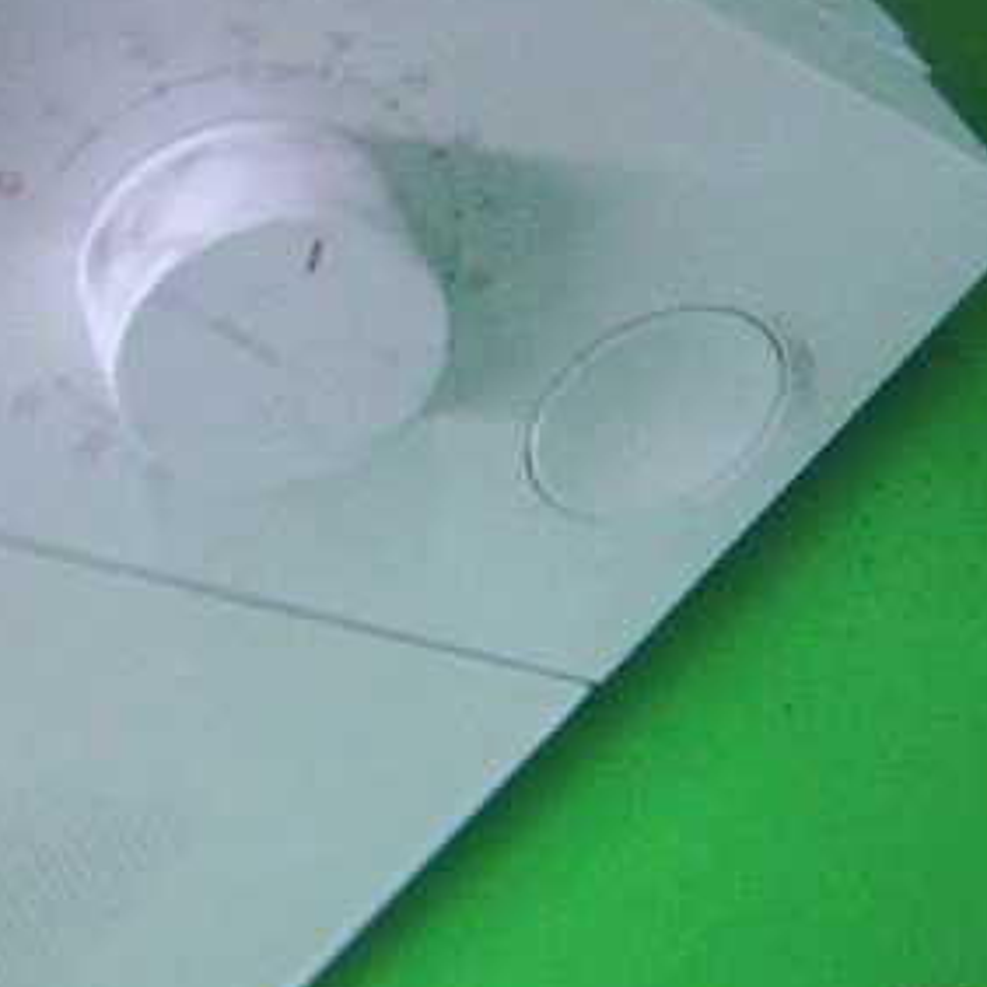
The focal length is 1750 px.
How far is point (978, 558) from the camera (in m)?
0.234
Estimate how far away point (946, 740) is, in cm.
23.1
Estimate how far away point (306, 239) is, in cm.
17.3
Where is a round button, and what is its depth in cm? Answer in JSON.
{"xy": [659, 411], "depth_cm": 22.4}
